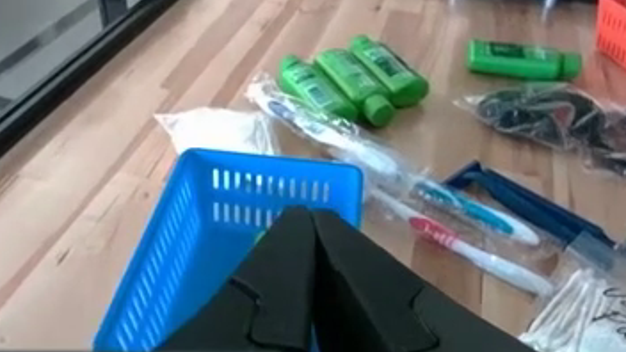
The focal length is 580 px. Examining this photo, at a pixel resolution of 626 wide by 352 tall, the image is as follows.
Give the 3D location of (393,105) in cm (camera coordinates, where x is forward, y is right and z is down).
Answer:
(50.1, 6.8, -6.1)

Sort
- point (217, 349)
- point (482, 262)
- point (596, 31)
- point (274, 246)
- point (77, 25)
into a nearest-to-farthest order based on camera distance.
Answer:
point (217, 349) → point (274, 246) → point (482, 262) → point (596, 31) → point (77, 25)

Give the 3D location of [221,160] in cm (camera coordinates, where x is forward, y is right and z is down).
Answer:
(36.3, -5.9, -1.0)

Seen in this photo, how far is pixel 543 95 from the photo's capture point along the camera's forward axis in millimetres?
515

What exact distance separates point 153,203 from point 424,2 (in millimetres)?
445

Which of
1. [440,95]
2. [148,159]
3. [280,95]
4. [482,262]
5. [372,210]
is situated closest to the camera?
[482,262]

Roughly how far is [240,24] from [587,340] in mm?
469

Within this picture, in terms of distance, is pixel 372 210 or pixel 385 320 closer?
pixel 385 320

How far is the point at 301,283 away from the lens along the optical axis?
0.244 feet

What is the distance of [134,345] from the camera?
0.929ft

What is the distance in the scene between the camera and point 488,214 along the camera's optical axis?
1.310 feet

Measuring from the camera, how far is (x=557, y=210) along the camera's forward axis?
0.409m

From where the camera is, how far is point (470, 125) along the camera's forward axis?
19.76 inches

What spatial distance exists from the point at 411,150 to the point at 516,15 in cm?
30.6

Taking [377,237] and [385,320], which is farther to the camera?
[377,237]

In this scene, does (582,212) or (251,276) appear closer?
(251,276)

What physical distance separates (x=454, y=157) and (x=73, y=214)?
29.1 cm

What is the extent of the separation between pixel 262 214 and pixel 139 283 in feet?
0.337

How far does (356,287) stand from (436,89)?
491 mm

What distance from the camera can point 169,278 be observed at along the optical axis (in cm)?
33.0

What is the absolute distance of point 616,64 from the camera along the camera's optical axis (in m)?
0.589

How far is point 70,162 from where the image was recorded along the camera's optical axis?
0.437 metres

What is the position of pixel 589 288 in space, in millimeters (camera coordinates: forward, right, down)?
(349, 157, 64)
